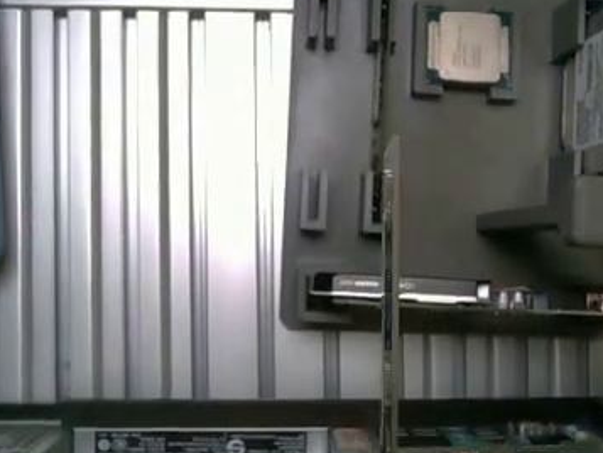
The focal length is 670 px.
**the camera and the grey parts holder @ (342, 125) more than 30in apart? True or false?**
false

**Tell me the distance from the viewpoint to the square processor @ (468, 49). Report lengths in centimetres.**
39.3cm

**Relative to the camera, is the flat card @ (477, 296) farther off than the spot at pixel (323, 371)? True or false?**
false

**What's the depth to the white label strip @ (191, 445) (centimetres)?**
38.0cm

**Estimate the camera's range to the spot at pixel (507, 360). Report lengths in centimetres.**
40.7cm

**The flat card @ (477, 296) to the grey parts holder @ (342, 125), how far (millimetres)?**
137mm

